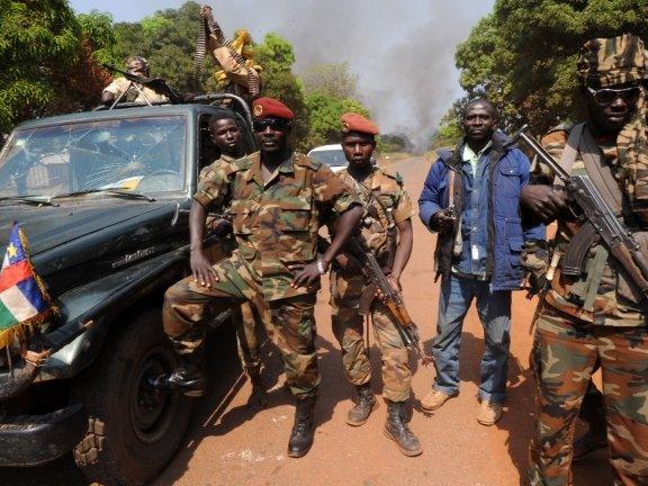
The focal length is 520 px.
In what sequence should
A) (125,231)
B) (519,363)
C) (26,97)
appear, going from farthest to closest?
(26,97), (519,363), (125,231)

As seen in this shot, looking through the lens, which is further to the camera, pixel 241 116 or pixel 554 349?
pixel 241 116

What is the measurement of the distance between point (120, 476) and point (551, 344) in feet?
6.66

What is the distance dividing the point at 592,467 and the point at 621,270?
1311 mm

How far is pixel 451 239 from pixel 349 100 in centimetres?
4686

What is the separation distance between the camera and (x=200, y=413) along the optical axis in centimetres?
339

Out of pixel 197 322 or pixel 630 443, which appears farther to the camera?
pixel 197 322

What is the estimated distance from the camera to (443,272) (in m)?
3.31

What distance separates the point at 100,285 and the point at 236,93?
347cm

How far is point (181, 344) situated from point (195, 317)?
0.21 meters

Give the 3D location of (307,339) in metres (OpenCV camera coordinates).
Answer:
(-0.09, 0.52, 2.77)

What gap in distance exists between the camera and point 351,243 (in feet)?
9.51

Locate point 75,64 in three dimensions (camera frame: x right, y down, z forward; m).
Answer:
(-4.29, -3.08, 8.78)

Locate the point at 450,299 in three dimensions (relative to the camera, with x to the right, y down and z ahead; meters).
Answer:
(0.80, 0.36, 3.32)

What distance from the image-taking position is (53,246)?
2.30 metres

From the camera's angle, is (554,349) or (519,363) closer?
(554,349)

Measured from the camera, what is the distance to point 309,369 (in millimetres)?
2819

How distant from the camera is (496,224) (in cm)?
302

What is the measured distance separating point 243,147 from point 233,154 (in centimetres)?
42

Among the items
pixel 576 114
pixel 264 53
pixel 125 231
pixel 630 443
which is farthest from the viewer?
pixel 264 53

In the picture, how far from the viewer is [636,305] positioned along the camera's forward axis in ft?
6.55

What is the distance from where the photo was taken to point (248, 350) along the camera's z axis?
3.42m

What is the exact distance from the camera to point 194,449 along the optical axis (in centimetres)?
298
